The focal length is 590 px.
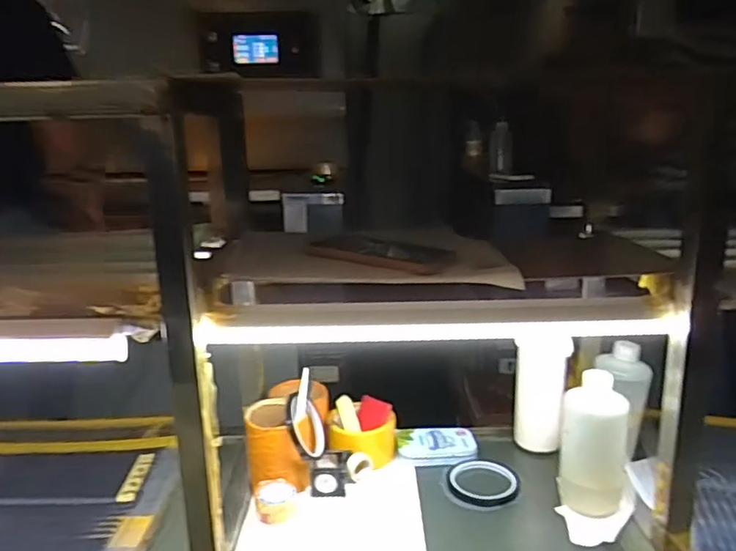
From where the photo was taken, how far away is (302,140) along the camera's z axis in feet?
8.139

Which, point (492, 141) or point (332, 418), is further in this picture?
point (492, 141)

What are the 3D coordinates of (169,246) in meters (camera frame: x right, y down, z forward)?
(-0.180, -0.026, 0.533)

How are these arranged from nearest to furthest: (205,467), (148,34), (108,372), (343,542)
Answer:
(205,467)
(343,542)
(108,372)
(148,34)

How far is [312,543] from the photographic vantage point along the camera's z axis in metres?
0.676

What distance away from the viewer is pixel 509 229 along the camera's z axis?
6.493ft

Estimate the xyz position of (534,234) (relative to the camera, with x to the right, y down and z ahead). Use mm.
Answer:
(545, -135, 1915)

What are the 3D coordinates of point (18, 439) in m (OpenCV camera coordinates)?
(-0.538, 0.253, 0.903)

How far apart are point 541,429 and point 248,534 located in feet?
1.399

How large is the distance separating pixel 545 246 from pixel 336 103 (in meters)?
1.037

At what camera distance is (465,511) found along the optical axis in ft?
2.379

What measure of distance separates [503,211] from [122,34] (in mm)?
1649

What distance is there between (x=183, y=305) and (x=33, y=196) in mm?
1094

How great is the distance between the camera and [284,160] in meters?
2.519

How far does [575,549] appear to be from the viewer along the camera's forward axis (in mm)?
656

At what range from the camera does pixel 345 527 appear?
702mm

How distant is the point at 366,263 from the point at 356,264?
11 mm

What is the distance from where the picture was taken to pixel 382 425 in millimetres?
833

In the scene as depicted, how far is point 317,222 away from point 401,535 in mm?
1169

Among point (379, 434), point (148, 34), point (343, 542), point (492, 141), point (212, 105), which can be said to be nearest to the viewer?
point (343, 542)

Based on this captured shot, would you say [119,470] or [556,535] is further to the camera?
[119,470]

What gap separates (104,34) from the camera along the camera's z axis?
7.562ft

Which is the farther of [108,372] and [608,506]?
[108,372]
